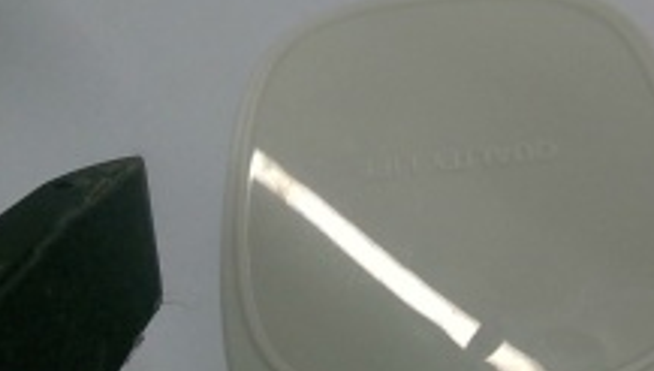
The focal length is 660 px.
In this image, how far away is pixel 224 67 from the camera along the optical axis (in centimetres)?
27.4

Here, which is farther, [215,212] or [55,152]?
[55,152]

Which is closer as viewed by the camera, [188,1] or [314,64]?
[314,64]

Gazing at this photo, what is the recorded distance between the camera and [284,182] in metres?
0.109

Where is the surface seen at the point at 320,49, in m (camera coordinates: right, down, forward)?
(-0.001, -0.025, 0.119)

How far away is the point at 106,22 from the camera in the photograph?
30.0cm

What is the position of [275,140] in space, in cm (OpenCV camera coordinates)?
(-0.8, -0.8, 11.3)

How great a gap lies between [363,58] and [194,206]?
142 mm

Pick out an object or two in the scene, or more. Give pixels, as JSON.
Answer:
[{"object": "glossy lid", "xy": [465, 203]}, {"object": "container", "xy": [471, 312]}]

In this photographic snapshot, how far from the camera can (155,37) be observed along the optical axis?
290mm

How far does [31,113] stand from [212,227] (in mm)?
100

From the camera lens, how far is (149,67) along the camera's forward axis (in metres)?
0.282

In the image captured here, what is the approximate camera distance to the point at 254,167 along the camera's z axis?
11.1 cm

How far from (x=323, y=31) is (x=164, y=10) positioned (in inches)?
7.76

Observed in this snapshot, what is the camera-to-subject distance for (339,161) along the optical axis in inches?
4.28

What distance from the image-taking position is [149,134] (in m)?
0.264
